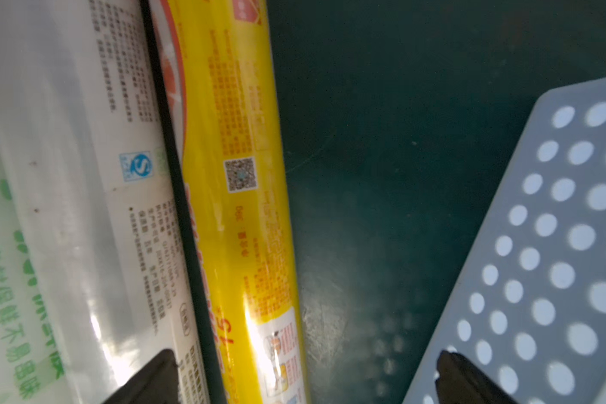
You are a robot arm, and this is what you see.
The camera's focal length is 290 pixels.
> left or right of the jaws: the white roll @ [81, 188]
left
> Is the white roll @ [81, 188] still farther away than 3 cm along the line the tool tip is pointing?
No
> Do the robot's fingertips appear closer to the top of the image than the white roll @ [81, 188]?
No
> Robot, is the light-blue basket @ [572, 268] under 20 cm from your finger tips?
Yes
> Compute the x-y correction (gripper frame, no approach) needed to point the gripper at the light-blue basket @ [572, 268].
9.7 cm right, 2.1 cm up
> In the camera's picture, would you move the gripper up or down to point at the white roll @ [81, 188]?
up
